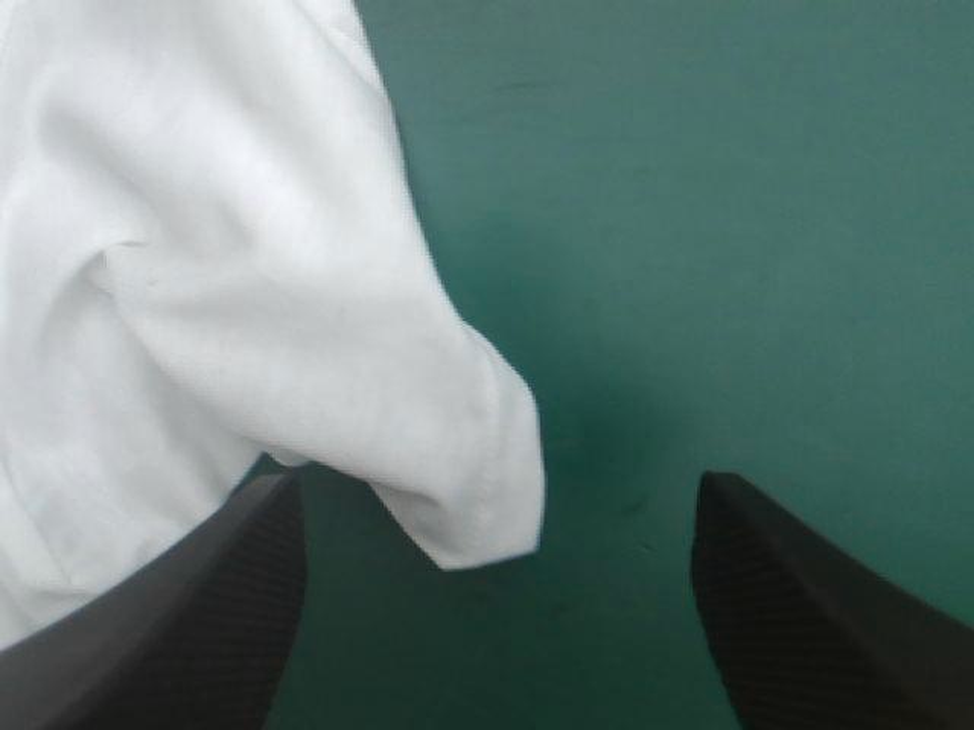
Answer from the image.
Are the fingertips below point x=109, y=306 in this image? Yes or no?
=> yes
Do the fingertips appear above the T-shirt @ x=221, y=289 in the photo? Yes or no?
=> no
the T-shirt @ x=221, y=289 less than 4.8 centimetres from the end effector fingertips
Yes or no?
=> no
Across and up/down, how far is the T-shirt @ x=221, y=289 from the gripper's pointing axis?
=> left by 6.2 centimetres, up by 2.1 centimetres
